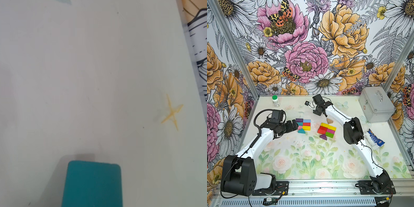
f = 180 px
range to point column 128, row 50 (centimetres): 15
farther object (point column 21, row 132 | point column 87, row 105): point column 87, row 105
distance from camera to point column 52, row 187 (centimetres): 10
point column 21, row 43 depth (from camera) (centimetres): 10
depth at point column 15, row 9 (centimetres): 10
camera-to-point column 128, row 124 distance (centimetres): 14
